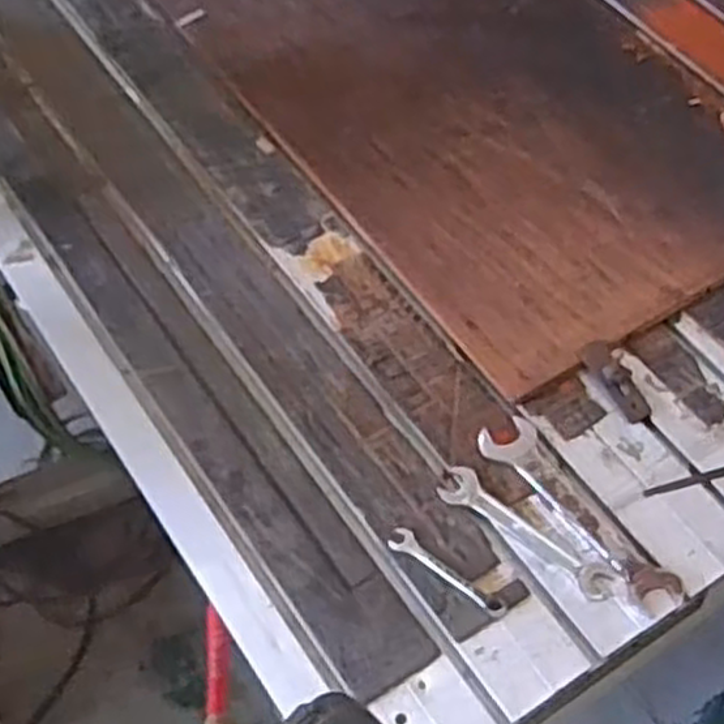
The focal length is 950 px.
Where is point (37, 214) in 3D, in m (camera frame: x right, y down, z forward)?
(-0.363, -0.157, 1.228)

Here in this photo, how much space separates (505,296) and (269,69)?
0.504 m

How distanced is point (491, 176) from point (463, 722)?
0.644 meters

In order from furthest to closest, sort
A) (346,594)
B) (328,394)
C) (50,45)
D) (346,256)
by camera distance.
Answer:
(50,45), (346,256), (328,394), (346,594)

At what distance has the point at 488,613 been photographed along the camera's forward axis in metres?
0.826

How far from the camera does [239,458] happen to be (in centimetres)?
97.9

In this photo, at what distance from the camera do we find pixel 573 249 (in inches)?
42.58

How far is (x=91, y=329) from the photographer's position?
1112mm

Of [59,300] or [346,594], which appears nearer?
[346,594]

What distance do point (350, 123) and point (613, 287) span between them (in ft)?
1.344

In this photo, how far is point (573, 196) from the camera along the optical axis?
3.697 feet

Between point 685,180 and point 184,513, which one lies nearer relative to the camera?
point 184,513

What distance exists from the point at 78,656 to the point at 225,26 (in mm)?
1038

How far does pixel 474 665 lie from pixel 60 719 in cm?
105.1

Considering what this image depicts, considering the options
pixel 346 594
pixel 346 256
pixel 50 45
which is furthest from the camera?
pixel 50 45

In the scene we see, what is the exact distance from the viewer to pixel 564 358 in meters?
0.998

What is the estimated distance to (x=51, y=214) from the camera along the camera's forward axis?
1.229 m

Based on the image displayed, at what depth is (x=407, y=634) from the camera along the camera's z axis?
2.737 feet

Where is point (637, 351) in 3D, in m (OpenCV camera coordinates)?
(0.294, -0.011, 1.000)

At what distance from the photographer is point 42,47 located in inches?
56.49

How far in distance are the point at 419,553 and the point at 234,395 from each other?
0.886ft

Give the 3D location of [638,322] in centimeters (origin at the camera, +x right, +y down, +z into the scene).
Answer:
(29.6, -4.1, 100.7)

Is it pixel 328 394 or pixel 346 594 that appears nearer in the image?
pixel 346 594
